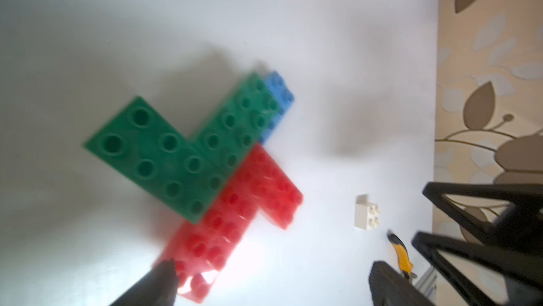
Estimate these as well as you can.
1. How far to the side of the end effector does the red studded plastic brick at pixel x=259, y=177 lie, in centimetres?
Should be 1.0cm to the left.
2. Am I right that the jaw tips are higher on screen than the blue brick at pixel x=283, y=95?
No.
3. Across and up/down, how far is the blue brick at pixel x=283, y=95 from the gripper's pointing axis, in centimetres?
The gripper should go 0.8cm to the right and 5.5cm up.
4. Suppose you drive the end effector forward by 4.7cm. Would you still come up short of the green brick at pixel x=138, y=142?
no
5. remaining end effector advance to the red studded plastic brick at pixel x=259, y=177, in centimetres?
I'd say 5.8cm.
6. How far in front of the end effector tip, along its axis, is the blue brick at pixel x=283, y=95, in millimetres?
111mm ahead.
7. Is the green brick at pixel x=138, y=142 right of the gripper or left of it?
Left, I think.
